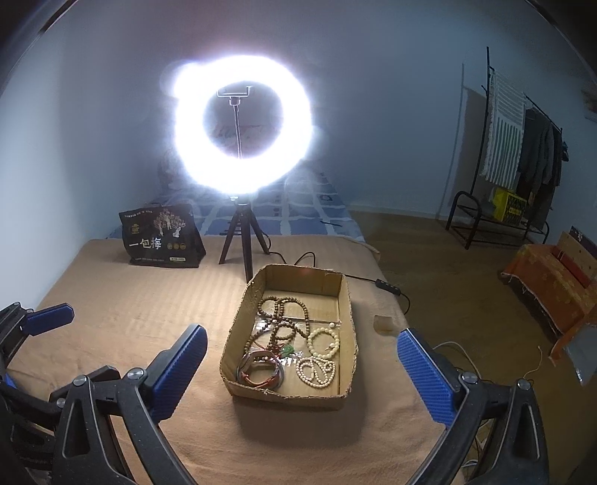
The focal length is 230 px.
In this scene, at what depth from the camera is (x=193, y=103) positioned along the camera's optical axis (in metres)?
0.339

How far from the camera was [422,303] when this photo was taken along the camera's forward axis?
0.961m

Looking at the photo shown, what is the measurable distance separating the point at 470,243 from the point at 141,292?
206.0cm

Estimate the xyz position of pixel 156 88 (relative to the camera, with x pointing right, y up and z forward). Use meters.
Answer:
(-0.795, 0.939, 0.808)

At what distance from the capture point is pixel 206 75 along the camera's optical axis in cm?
29.7

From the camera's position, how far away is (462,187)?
170.3 centimetres

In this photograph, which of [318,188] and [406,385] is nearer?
[406,385]

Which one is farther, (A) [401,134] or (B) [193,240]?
(A) [401,134]

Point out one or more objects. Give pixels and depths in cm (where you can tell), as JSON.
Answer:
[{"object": "white bead necklace", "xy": [315, 371]}, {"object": "open cardboard box", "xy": [345, 310], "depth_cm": 39.4}, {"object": "red-brown corded bracelet", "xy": [259, 369]}, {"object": "cream bead bracelet", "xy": [324, 338]}, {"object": "black tripod", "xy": [246, 237], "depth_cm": 49.1}, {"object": "black printed bag", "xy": [162, 237], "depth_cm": 51.4}]

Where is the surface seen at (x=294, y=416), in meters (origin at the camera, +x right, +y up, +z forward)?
(-0.008, -0.220, 0.266)

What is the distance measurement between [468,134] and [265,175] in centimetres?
209.2

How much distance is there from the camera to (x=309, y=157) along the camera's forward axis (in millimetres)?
1601

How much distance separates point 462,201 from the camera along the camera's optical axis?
5.435ft

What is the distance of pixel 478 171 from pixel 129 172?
2.269 metres

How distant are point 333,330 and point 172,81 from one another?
159.1 centimetres

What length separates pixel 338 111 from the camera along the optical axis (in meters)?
1.408

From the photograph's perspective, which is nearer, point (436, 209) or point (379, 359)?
point (379, 359)

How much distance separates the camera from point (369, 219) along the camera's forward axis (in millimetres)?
1722
